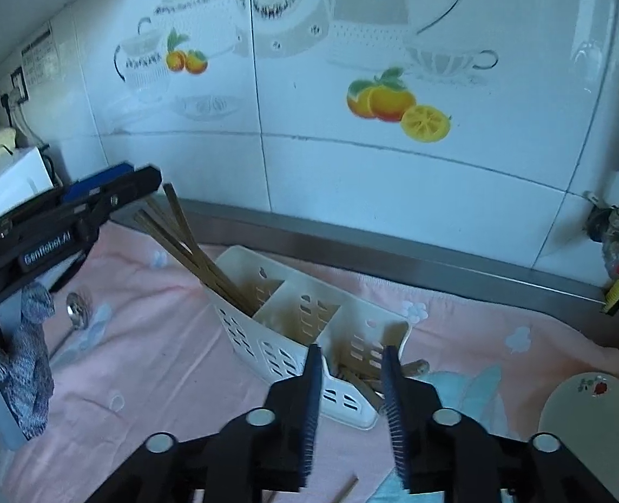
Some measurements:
Is pixel (279, 207) in excess of 20 in from the lens? Return a boolean. False
Which is farther out, pixel (466, 352) or pixel (472, 204)? Pixel (466, 352)
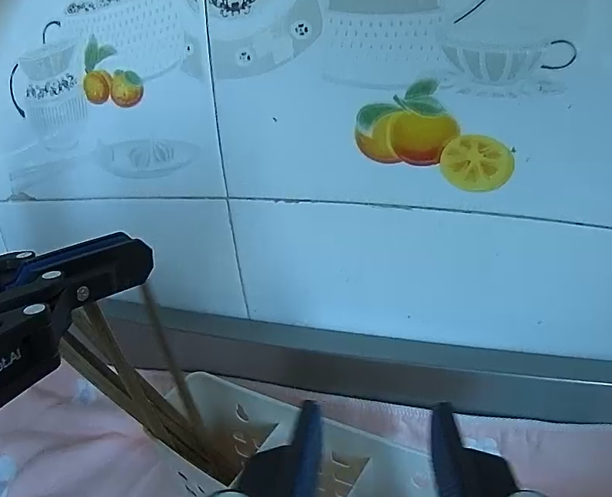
Is pixel (138, 218) in excess of 9 in from the lens? Return a boolean. True
Which is farther out, pixel (496, 395) or pixel (195, 211)? Pixel (195, 211)
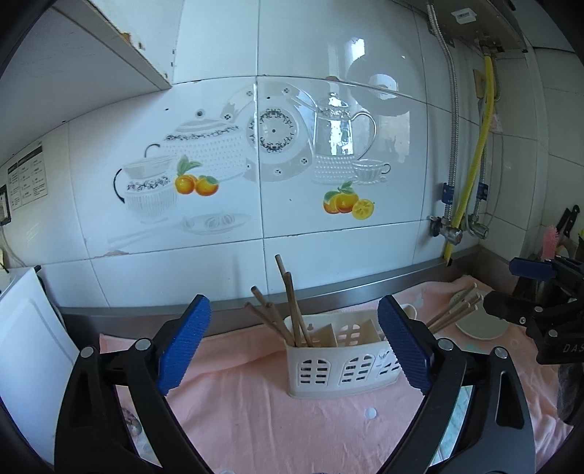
Is pixel (157, 138) in excess of 4.6 in from the lens? Return a boolean. True
